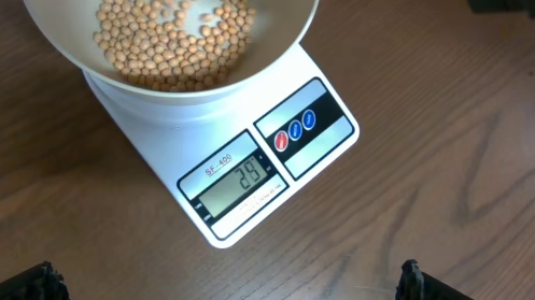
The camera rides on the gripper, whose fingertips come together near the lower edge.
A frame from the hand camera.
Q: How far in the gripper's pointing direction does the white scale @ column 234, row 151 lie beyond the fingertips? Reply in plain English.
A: 169 mm along the approach axis.
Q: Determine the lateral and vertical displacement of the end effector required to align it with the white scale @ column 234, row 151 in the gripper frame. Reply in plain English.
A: It's 1 mm to the right and 33 mm down in the gripper's frame.
